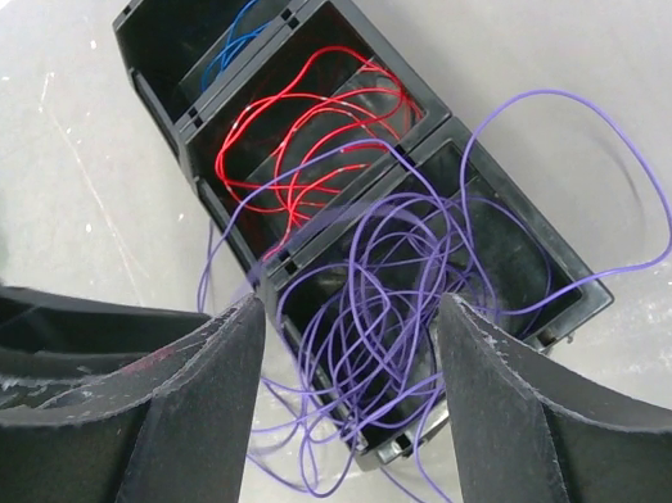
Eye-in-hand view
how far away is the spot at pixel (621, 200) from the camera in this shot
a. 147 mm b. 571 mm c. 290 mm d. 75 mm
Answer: c
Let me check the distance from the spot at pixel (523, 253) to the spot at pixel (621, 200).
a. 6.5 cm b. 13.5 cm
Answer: a
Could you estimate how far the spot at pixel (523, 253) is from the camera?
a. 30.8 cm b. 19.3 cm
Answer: a
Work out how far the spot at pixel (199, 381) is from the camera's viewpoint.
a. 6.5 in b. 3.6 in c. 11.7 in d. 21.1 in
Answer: b
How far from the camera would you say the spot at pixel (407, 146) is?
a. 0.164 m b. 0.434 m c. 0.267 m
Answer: c
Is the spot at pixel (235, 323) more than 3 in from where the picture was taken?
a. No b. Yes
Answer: b
